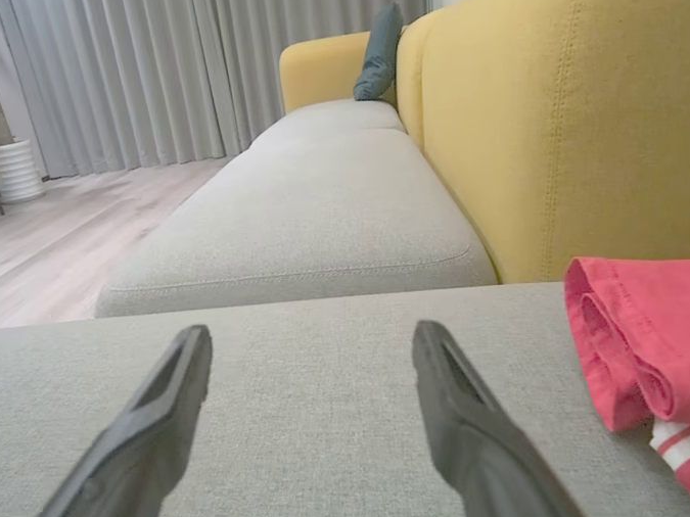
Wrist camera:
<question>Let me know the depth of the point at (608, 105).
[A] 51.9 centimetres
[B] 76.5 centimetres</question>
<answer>[A] 51.9 centimetres</answer>
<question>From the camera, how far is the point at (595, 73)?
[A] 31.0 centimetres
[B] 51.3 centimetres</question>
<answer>[B] 51.3 centimetres</answer>
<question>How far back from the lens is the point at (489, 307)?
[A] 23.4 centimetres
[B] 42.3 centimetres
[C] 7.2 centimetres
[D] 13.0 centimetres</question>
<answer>[B] 42.3 centimetres</answer>
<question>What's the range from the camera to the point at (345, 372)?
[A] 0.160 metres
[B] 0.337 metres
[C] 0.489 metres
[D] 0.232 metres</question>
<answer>[B] 0.337 metres</answer>
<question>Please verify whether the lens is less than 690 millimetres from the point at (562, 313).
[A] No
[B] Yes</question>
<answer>[B] Yes</answer>
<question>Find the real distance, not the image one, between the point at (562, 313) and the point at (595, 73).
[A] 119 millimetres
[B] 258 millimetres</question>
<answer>[B] 258 millimetres</answer>
